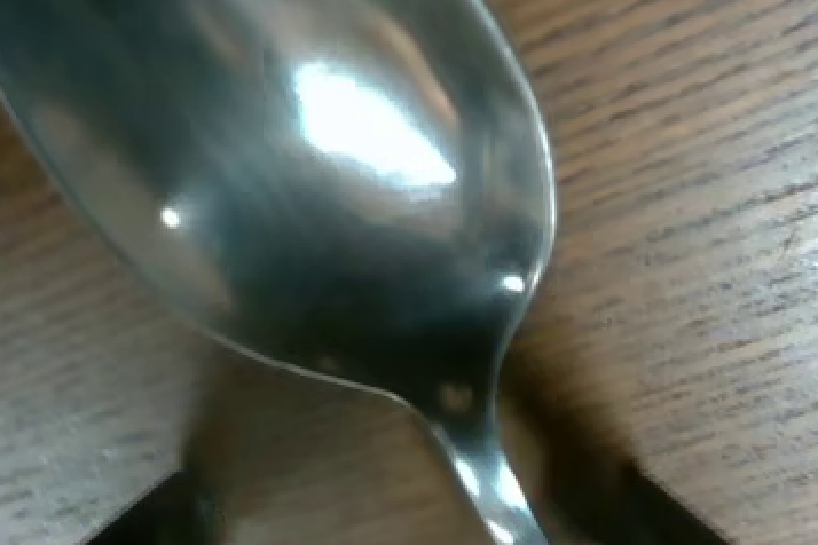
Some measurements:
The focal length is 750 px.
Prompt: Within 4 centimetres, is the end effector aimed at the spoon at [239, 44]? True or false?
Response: false

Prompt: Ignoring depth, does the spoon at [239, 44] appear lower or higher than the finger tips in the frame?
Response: higher

